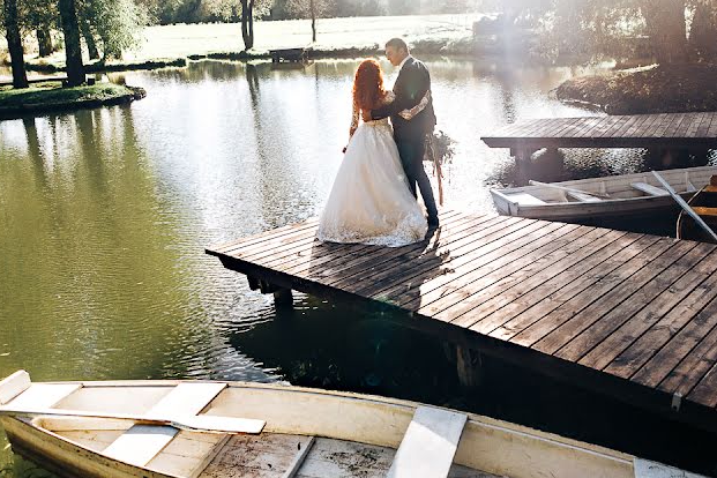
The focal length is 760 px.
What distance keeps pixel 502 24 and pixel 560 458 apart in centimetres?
4191

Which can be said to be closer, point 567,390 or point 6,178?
point 567,390

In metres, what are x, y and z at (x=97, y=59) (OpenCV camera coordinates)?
(-14.98, -10.34, 44.26)

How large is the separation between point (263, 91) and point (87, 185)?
590 inches

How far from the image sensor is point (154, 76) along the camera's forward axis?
3902cm

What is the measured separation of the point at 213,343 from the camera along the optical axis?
8741 mm

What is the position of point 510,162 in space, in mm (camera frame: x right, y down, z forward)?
(3403, -1712, 16717)

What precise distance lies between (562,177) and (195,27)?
65577mm

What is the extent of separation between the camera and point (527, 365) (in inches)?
245

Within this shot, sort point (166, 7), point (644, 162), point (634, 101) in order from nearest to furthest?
point (644, 162) → point (634, 101) → point (166, 7)

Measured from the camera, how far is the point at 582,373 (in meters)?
5.80

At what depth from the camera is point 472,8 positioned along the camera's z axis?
75.2m

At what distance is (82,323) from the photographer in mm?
9528

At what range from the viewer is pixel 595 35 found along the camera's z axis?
23107mm

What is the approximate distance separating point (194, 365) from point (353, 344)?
1744 mm

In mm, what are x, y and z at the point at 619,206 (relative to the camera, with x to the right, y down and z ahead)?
(3845, -485, 10971)

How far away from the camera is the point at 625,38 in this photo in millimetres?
25364

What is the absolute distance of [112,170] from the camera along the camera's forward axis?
18.4 meters

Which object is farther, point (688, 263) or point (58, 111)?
point (58, 111)

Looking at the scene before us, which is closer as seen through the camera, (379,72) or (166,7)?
(379,72)

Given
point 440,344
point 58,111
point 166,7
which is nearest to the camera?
point 440,344

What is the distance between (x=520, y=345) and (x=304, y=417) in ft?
6.05

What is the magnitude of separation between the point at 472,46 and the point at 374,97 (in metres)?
35.8
